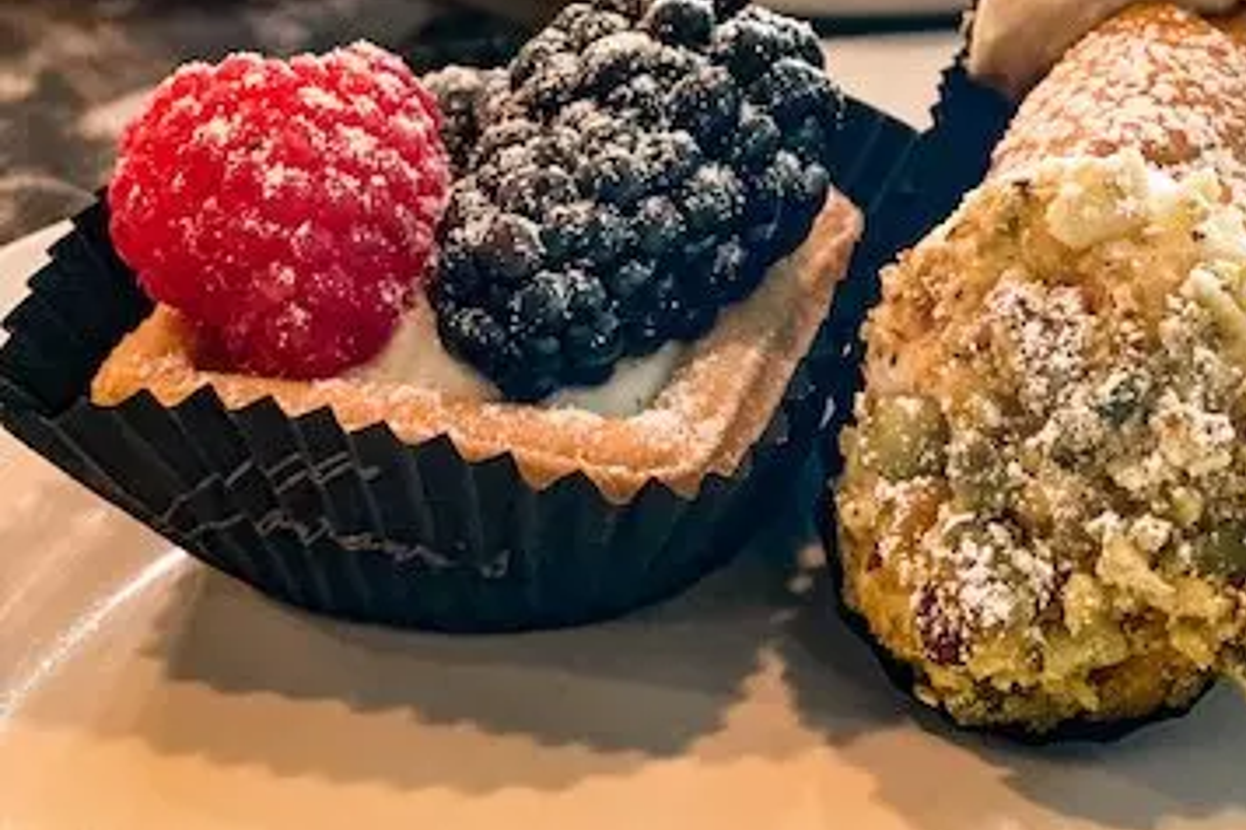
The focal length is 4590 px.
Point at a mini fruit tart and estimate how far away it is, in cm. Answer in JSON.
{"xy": [502, 236], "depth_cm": 38.8}
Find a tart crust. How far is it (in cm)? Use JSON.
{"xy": [561, 436], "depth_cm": 38.4}
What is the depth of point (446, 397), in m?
0.387
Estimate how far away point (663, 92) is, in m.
0.397
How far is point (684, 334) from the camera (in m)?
0.396
